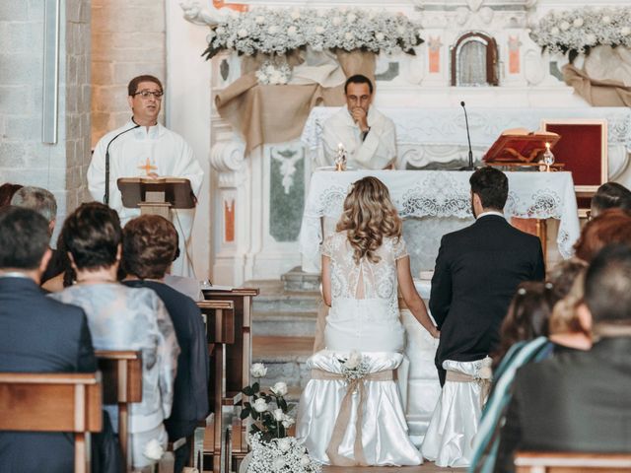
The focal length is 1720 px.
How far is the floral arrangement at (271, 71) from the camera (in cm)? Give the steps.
Endpoints: (255, 72), (291, 74)
Physical size ~ 30.0 cm
Size in pixels = sqrt((291 - 255)**2 + (74 - 72)**2) = 36 px
Depth = focal length * physical size / size in pixels = 1720 * 30.0 / 36 = 1433.3 cm
